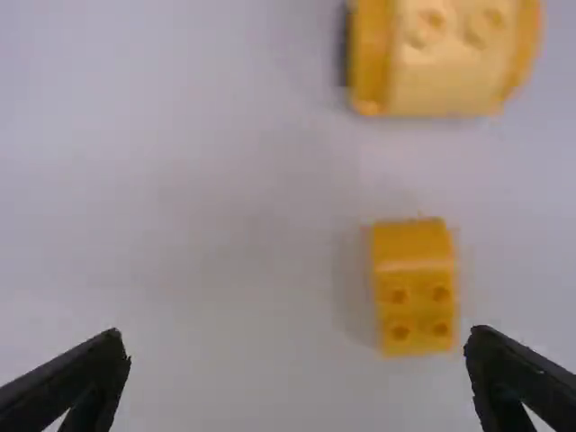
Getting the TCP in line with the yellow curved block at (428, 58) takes 3.7 centimeters to the right and 7.0 centimeters up.
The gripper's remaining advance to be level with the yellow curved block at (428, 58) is 3.8 centimeters.
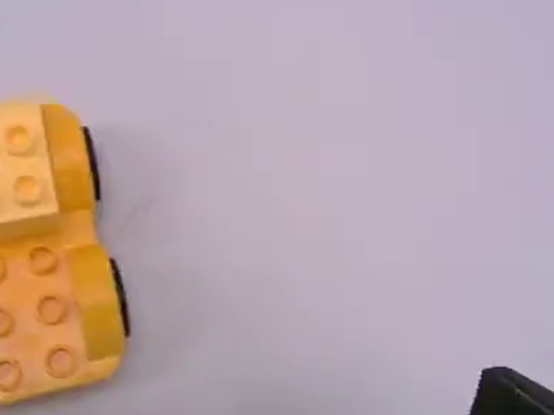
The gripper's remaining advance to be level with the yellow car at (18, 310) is 6.3 centimeters.
